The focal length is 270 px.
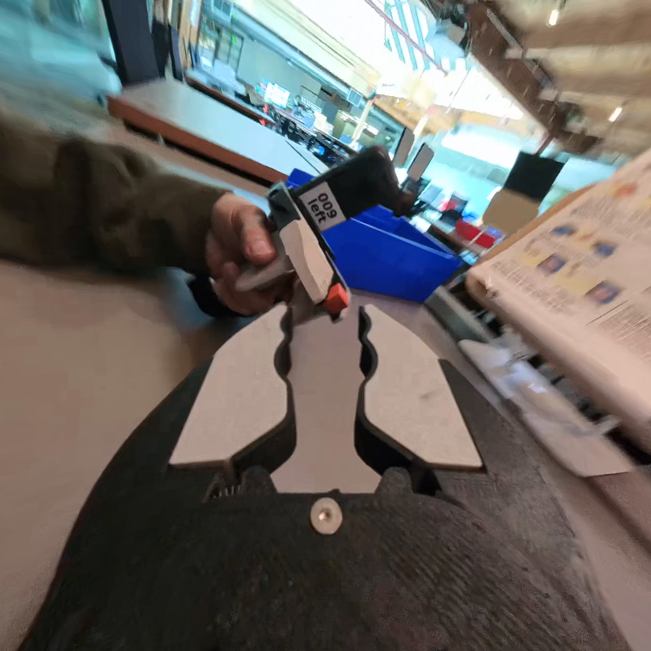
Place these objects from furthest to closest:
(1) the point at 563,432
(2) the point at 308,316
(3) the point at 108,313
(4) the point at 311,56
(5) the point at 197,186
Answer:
1. (4) the point at 311,56
2. (1) the point at 563,432
3. (5) the point at 197,186
4. (3) the point at 108,313
5. (2) the point at 308,316

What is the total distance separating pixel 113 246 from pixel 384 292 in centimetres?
38.2

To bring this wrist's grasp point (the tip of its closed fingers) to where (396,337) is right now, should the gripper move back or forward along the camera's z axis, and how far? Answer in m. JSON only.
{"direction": "back", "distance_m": 0.041}

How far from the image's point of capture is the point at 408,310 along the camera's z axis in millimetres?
486

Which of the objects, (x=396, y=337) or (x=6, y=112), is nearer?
(x=396, y=337)

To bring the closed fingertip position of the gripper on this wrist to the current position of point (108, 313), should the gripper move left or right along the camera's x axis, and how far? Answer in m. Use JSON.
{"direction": "left", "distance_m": 0.166}

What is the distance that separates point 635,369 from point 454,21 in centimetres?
600.4

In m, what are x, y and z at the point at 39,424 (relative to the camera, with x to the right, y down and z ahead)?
(-0.146, 0.051, 0.140)

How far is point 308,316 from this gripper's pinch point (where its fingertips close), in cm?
3.9

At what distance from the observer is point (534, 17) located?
3.967 metres

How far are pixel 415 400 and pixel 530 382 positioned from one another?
0.481 meters

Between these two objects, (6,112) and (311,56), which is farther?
(311,56)

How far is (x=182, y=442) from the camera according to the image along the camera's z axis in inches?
2.61

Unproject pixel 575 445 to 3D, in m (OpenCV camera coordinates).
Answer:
(0.322, 0.155, 0.352)

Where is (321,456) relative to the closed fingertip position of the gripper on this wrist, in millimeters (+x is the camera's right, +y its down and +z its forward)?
(-3, 101, 49)

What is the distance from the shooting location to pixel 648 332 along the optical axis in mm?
271

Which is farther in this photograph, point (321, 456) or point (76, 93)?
point (76, 93)

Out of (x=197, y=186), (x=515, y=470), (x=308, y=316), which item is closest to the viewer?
(x=515, y=470)

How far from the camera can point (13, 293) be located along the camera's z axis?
7.37 inches

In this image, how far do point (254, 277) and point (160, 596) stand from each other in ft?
0.463

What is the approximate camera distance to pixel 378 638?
0.038 metres

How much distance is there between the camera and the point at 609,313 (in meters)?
0.295

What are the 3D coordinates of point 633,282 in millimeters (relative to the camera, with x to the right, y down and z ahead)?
(335, -46, 297)

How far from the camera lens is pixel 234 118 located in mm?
1177

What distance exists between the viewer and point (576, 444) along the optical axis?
356 millimetres

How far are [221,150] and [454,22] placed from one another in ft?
18.459

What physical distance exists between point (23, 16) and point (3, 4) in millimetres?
157
